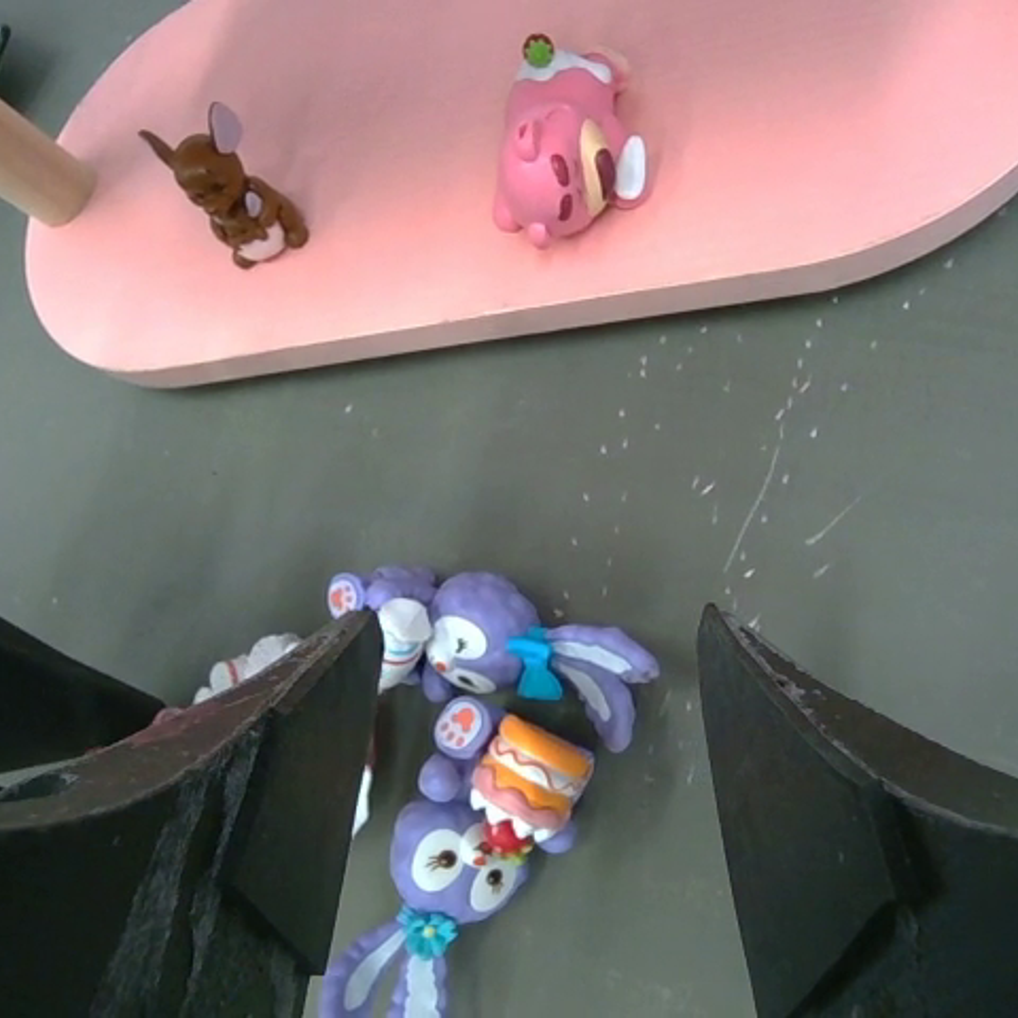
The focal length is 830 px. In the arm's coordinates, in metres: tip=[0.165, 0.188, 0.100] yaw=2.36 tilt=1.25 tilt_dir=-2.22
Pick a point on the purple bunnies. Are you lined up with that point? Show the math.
Purple bunnies: at (507, 637)
Spot straight below the gripper: (634, 680)
Offset right in the picture ≈ -0.034 m
Offset up in the picture ≈ 0.013 m
Picture right, in the arm's axes = (cos(yaw), sin(yaw)) = (cos(2.36), sin(2.36)) = (-0.710, 0.704)
Picture up, in the arm's axes = (-sin(yaw), cos(yaw)) = (-0.704, -0.710)
Move = offset right × picture right + offset up × picture up = -0.034 × (-0.710, 0.704) + 0.013 × (-0.704, -0.710) = (0.015, -0.033) m
Target = tip + move = (0.165, 0.188) + (0.015, -0.033) = (0.180, 0.155) m
Length of the move = √(0.015² + (-0.033)²) = 0.036 m
Lined up (within 0.02 m)? 0.036 ≥ 0.02, so no
